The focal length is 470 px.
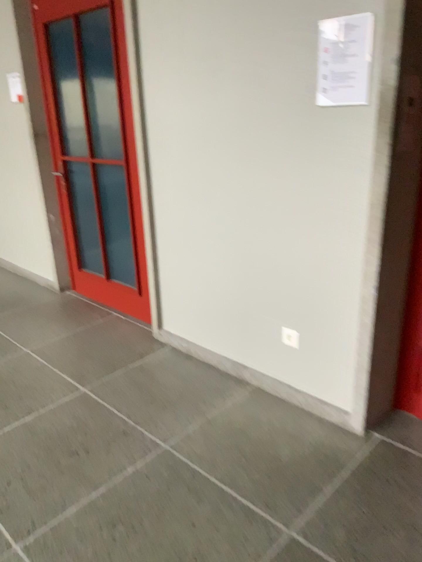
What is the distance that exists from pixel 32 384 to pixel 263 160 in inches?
68.6

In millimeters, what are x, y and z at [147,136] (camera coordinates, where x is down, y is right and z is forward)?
(-788, -356, 2639)

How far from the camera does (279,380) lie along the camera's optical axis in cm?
242

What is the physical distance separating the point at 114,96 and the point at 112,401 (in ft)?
5.93

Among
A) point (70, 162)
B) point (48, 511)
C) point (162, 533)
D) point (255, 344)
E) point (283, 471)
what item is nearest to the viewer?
point (162, 533)

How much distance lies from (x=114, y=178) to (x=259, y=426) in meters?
1.82

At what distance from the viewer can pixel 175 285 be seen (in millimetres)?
2836

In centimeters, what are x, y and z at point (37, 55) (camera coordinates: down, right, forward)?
(-153, -120, 324)

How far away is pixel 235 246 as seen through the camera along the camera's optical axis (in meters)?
2.40

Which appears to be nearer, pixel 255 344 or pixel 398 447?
pixel 398 447

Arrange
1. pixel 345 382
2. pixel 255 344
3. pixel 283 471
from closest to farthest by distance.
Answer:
pixel 283 471 → pixel 345 382 → pixel 255 344

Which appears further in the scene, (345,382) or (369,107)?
(345,382)

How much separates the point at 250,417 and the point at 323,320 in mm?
599

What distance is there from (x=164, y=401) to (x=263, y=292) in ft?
2.51

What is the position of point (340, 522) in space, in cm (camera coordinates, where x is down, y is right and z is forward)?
(89, 47, 167)

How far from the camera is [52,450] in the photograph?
2090mm

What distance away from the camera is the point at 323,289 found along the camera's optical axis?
6.85 feet

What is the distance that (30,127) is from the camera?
11.9ft

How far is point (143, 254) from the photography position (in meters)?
2.97

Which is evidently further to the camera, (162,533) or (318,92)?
(318,92)

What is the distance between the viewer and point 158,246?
112 inches

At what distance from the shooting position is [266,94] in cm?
202

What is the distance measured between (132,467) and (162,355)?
3.09 ft
